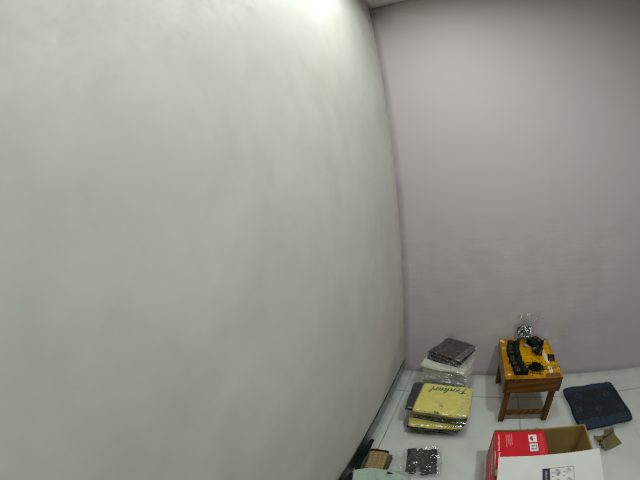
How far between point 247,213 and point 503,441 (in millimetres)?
1391

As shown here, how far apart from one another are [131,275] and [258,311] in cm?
34.0

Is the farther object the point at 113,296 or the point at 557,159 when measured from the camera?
the point at 557,159

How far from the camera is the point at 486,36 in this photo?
141.7 centimetres

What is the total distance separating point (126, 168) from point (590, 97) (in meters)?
2.32

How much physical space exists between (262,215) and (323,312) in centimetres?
42.9

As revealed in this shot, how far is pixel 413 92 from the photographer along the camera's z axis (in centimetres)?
174.5

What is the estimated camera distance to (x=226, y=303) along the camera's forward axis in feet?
1.97

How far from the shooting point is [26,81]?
0.23 m

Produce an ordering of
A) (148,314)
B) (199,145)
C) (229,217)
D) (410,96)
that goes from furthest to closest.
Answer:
(410,96)
(229,217)
(199,145)
(148,314)

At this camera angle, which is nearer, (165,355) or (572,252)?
(165,355)

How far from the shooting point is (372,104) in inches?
61.68

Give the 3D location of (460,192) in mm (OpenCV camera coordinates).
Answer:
(896, -303, 1726)

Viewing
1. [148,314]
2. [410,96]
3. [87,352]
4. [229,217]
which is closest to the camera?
[87,352]

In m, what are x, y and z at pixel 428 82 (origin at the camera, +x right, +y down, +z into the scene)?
(0.720, -1.045, 1.683)

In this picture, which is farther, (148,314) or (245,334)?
(245,334)

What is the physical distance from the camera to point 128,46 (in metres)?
0.37

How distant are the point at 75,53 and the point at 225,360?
0.66m

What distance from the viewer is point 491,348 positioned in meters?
1.75

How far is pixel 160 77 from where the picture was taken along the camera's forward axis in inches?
17.40

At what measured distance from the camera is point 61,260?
305 millimetres

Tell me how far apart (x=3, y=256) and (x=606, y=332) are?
2714 mm

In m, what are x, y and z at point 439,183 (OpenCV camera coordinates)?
(0.771, -0.365, 1.782)
